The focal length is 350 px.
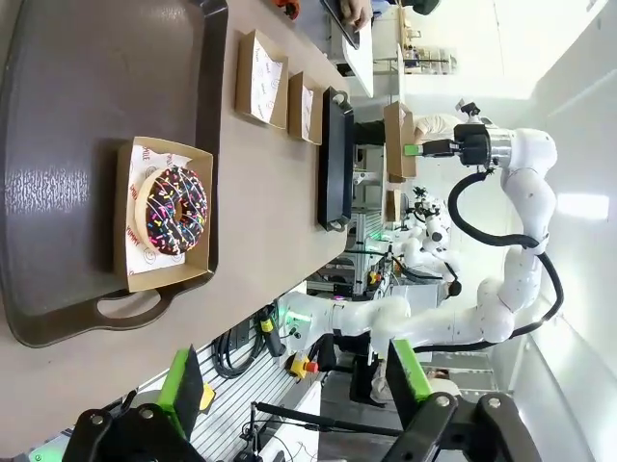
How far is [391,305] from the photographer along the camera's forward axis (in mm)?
1053

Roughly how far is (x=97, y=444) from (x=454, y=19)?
5.243 metres

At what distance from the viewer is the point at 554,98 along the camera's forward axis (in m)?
3.059

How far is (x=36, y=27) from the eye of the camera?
190 millimetres

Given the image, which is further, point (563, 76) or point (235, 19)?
point (563, 76)

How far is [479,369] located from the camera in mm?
4530

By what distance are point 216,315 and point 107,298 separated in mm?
215

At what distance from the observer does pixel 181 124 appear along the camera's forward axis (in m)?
0.396

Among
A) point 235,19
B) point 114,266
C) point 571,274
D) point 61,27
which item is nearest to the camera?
point 61,27

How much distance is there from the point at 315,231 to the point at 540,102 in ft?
13.877

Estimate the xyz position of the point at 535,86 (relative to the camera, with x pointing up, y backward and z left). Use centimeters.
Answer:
(195.2, -348.5, -299.3)

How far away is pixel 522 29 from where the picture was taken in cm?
334.3

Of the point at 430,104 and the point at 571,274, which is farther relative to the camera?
the point at 430,104

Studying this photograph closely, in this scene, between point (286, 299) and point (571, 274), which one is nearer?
point (286, 299)

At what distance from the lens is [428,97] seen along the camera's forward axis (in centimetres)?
406.0

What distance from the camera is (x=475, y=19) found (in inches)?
144.12

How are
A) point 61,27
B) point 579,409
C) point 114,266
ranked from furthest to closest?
1. point 579,409
2. point 114,266
3. point 61,27

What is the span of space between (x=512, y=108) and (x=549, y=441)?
3.920 m

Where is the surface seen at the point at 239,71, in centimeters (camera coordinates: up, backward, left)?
(26.3, -50.4, 9.9)

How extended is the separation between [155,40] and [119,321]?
309 mm

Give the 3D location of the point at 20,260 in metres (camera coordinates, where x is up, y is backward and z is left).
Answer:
(-0.018, -0.217, 0.227)

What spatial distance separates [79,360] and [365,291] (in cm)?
251.2

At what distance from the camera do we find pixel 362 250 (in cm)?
252.6
